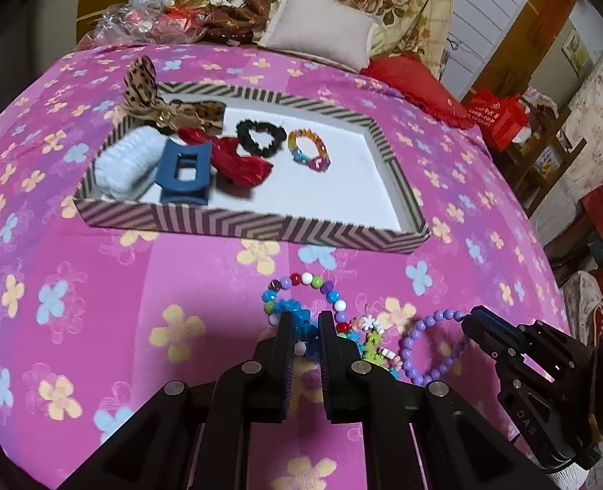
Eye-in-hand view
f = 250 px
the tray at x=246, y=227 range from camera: 0.191 m
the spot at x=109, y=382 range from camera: 0.115 m
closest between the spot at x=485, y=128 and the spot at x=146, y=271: The spot at x=146, y=271
